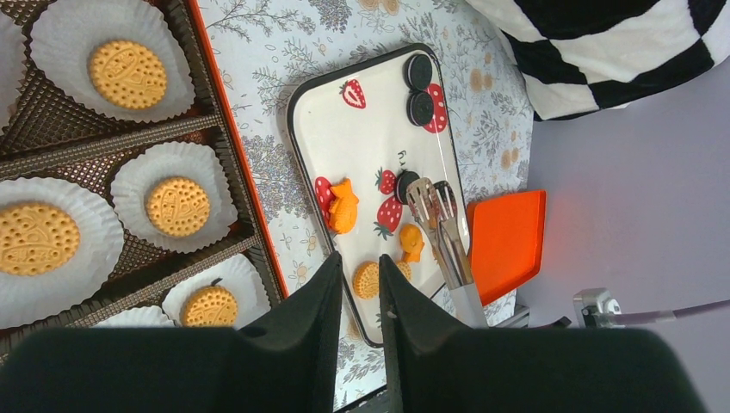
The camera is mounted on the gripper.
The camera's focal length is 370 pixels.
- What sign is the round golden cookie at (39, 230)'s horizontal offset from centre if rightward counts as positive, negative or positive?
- negative
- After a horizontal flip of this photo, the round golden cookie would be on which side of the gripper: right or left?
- right
